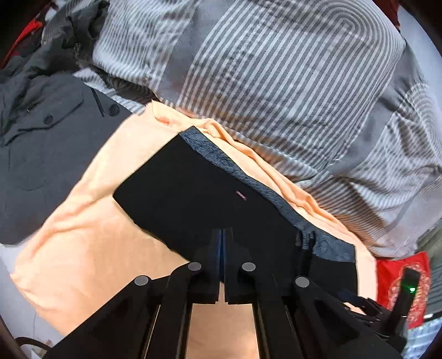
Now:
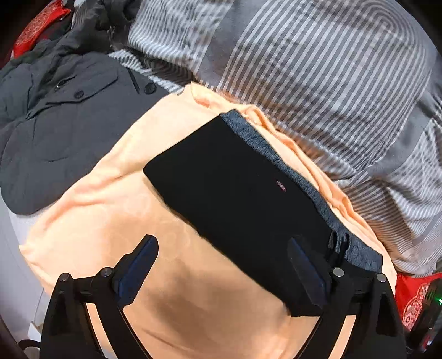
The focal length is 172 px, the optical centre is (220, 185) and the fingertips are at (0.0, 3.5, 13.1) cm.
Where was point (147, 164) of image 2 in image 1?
[116, 188]
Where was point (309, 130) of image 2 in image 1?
[267, 138]
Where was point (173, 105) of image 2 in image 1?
[135, 126]
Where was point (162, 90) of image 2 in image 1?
[125, 111]
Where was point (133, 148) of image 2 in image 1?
[102, 173]
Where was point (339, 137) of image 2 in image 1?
[296, 141]
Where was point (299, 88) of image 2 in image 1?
[254, 99]
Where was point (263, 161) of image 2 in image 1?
[222, 174]
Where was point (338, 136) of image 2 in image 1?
[296, 141]
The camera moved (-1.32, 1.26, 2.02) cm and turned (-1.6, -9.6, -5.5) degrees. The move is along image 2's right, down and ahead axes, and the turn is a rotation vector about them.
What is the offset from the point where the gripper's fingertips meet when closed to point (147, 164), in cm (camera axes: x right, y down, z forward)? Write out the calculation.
In image 1: (116, 188)
Lens distortion: too large to triangulate
Depth ≈ 19.9 cm
Right of the camera ≈ -9.0 cm
Down from the camera ≈ -2.7 cm
From the fingertips = (right, down, depth) − fingertips = (-9.0, -2.7, 19.9) − (0.0, 3.5, 13.1) = (-9.0, -6.2, 6.8) cm
Between the fingers? no
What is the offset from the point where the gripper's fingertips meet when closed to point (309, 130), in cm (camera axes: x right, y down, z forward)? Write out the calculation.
In image 1: (267, 138)
Lens distortion: too large to triangulate
Depth ≈ 26.4 cm
Right of the camera ≈ 16.0 cm
Down from the camera ≈ -9.8 cm
From the fingertips = (right, down, depth) − fingertips = (16.0, -9.8, 26.4) − (0.0, 3.5, 13.1) = (16.0, -13.3, 13.3) cm
Between the fingers? no
